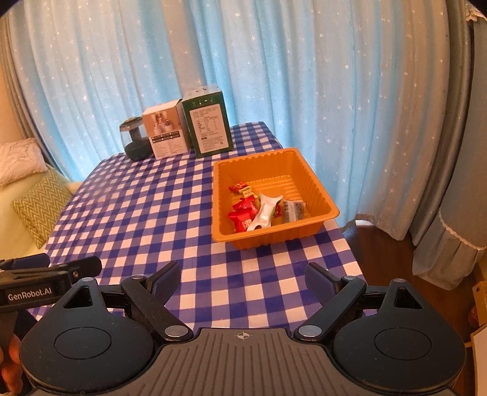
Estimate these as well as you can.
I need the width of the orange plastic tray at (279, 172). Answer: 217 mm
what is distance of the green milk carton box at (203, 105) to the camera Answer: 632 mm
